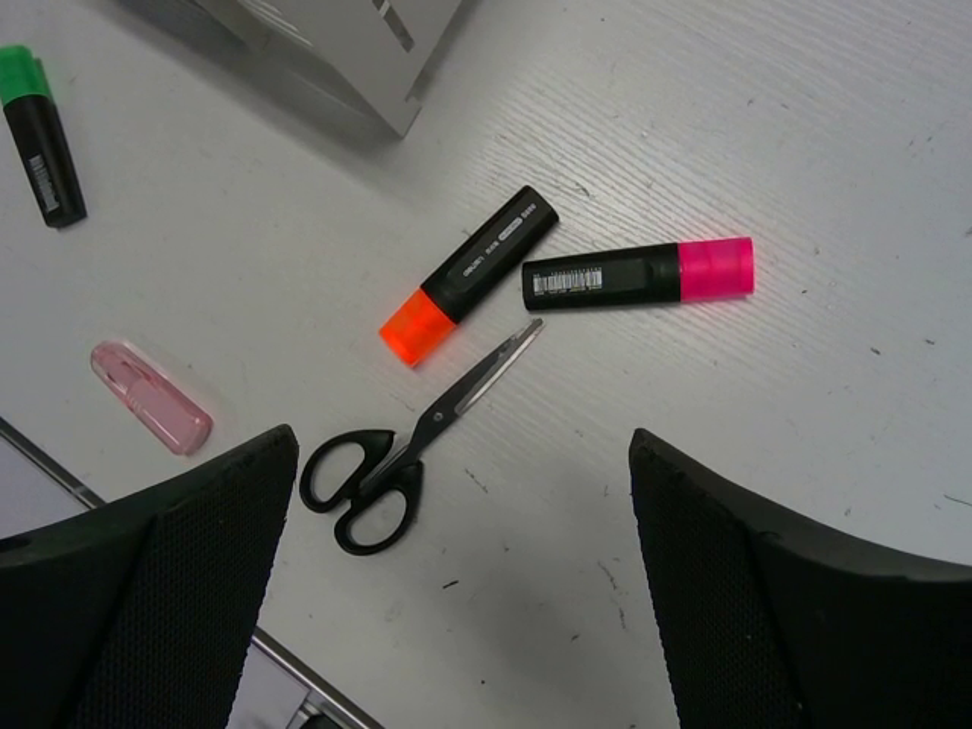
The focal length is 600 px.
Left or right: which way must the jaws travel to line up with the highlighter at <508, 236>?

Right

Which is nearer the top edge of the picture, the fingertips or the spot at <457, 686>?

The fingertips

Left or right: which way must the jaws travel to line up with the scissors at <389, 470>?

Left

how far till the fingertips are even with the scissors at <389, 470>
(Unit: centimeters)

Around 7 cm

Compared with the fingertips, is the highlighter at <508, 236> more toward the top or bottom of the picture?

Top

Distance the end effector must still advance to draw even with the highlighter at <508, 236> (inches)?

Around 6 in

